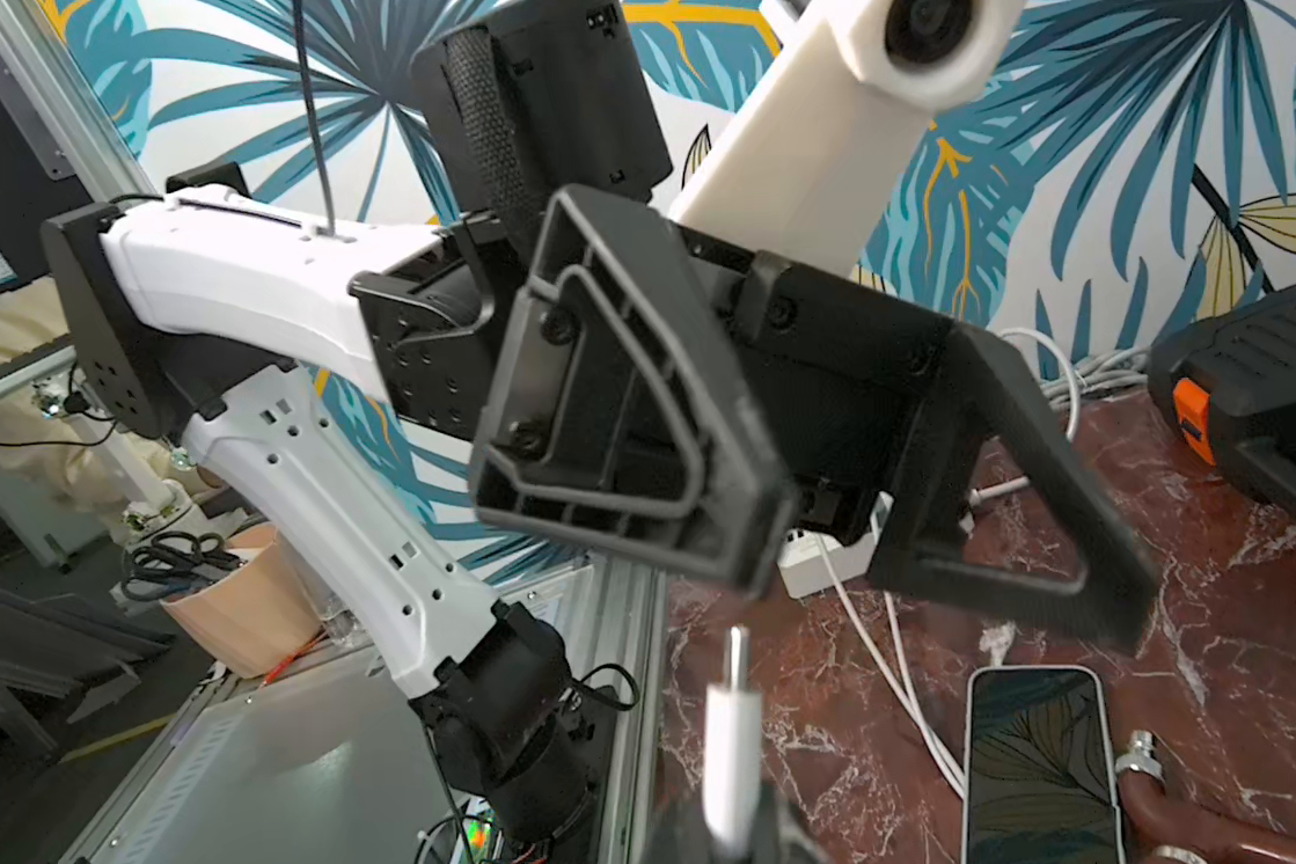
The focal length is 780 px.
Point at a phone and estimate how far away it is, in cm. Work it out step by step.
Pixel: (1040, 822)
Edge pixels: (964, 808), (1119, 808)
Size in pixels = 1119 − 964 = 155 px
Actual size ≈ 7.5 cm
Depth = focal length × actual size ÷ size in pixels = 780 × 7.5 ÷ 155 = 37.7 cm
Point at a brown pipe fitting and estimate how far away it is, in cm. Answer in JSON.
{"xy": [1218, 836], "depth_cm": 34.8}
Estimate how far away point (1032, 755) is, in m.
0.426
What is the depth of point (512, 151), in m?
0.227
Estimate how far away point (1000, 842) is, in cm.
39.1
